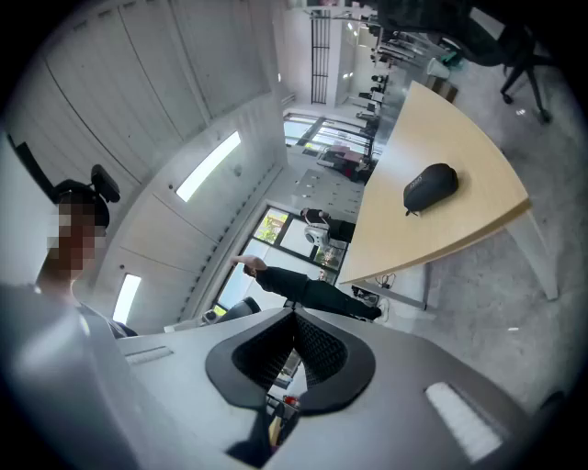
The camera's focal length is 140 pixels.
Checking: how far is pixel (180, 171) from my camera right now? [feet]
4.4
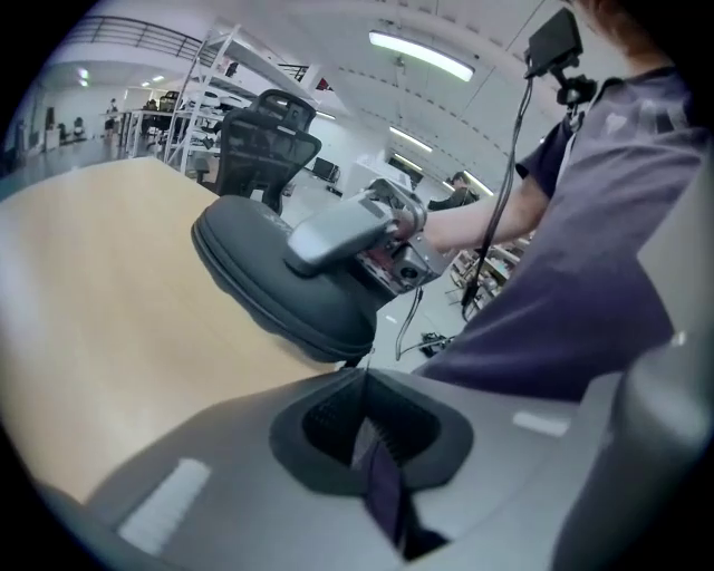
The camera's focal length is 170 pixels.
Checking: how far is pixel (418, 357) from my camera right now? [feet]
4.6
